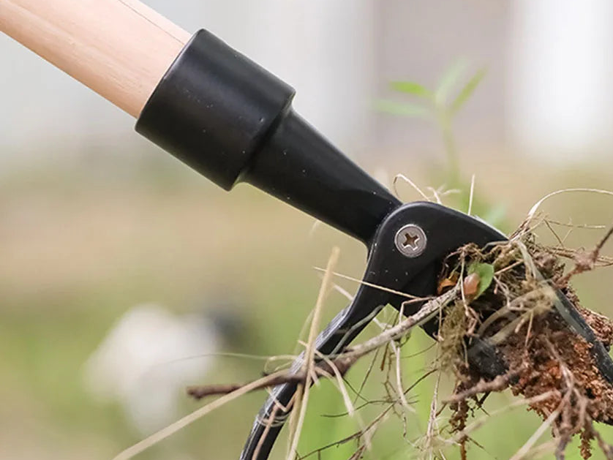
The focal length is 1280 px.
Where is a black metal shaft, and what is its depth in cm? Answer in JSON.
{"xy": [256, 137], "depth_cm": 37.8}
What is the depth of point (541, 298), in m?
0.38
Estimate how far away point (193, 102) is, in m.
0.38
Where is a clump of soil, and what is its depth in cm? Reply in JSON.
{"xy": [538, 343], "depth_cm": 38.8}
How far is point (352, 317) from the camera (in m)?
0.39
